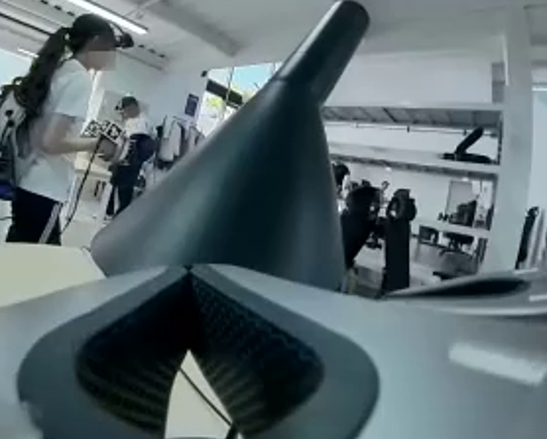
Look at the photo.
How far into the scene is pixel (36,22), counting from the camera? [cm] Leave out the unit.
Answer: 245.1
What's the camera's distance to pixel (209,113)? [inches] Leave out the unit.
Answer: 183.3
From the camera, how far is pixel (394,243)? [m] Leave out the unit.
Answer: 1.677
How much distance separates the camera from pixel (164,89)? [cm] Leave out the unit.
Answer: 424.5
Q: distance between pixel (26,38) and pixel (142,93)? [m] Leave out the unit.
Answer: 1.977
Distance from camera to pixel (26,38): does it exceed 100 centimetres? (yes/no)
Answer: yes
